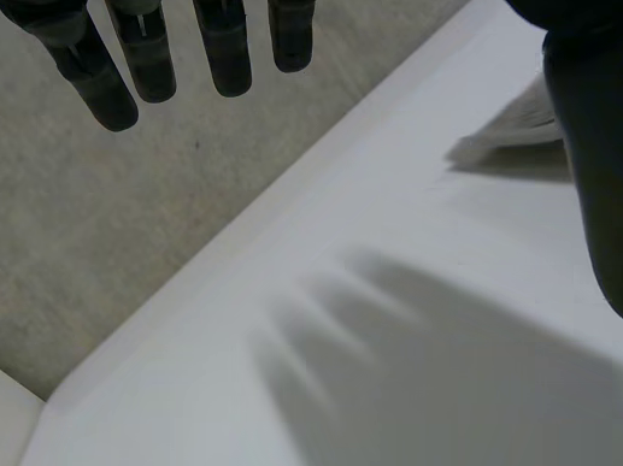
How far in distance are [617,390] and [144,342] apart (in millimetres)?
429

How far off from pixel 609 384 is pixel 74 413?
18.45 inches

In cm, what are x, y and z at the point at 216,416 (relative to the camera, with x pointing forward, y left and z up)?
(27.3, 5.6, -10.8)

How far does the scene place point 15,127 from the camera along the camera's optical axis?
0.526 m

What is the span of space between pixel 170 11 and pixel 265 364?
458mm

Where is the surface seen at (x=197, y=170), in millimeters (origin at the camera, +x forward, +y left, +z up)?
(595, 144, 79)

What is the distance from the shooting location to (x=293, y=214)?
0.459 meters

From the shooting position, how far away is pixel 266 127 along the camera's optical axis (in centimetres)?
61.4

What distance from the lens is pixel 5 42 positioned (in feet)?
1.677

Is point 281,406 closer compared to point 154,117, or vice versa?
point 281,406

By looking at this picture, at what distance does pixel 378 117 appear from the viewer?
51.8 cm

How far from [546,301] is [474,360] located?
3.5 cm

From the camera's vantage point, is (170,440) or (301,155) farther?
(301,155)

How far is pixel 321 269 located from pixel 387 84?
36.6cm

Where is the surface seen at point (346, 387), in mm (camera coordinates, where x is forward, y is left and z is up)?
(217, -16, -72)

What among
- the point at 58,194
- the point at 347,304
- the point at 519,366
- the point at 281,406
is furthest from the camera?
the point at 58,194

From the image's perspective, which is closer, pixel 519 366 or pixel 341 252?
pixel 519 366

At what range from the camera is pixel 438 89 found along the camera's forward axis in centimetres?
44.7

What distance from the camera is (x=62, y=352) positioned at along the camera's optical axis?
0.579 m

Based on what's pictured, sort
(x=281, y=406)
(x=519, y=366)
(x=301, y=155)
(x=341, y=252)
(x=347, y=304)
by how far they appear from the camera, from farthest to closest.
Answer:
1. (x=301, y=155)
2. (x=341, y=252)
3. (x=347, y=304)
4. (x=281, y=406)
5. (x=519, y=366)

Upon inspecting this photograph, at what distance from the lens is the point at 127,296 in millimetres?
593

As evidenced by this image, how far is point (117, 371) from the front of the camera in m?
0.461

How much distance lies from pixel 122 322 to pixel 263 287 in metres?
0.307
